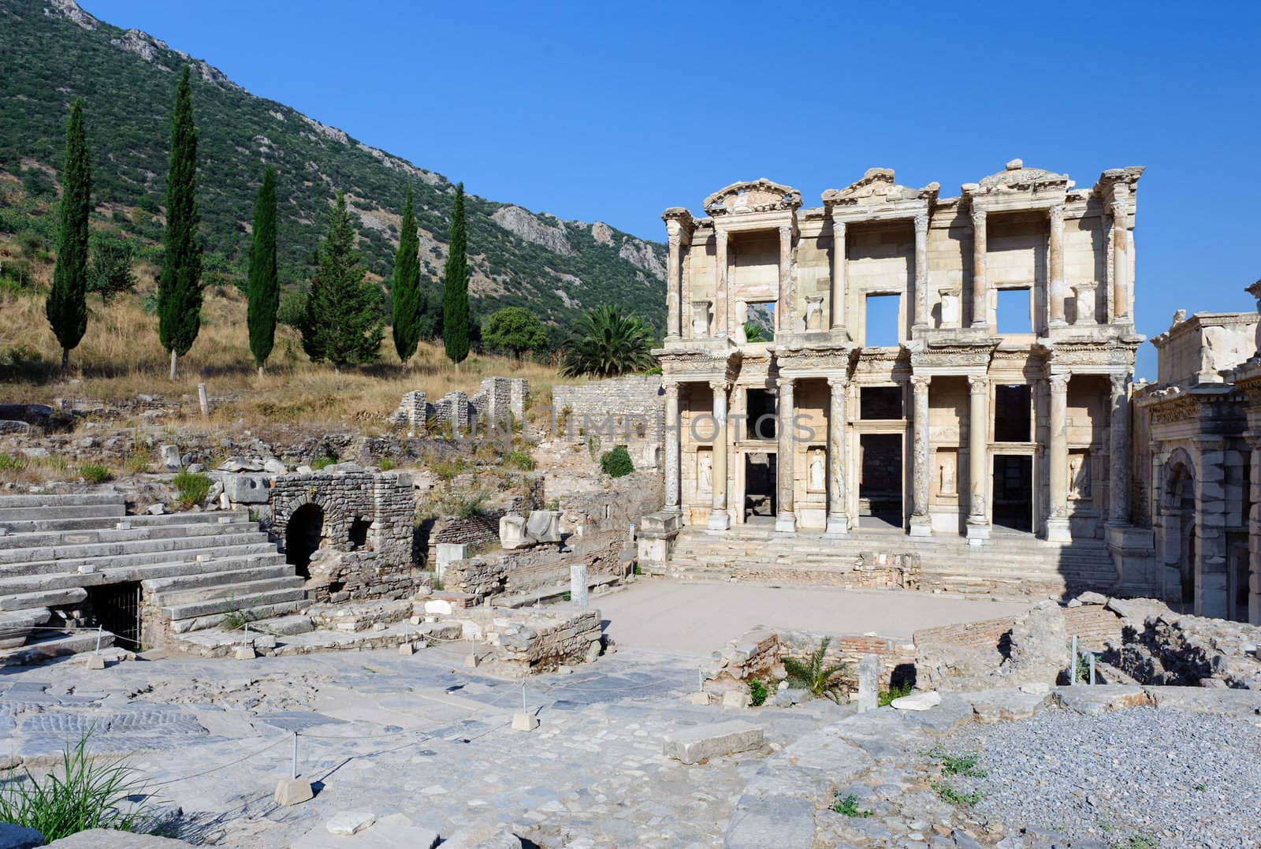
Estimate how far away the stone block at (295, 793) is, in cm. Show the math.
Endpoints: (273, 794), (313, 794)
Real size ≈ 30.8 cm
Size in the image = 313 − 273 = 40 px
Focal length ≈ 790 px
Distance from the camera = focal length × real size ÷ size in the image = 790 × 30.8 ÷ 40 = 608.3 cm
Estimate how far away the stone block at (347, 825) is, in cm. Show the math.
Endpoints: (326, 823), (374, 823)
Real size ≈ 31.4 cm
Size in the image = 374 − 326 = 48 px
Distance from the camera = focal length × real size ÷ size in the image = 790 × 31.4 ÷ 48 = 516.8 cm
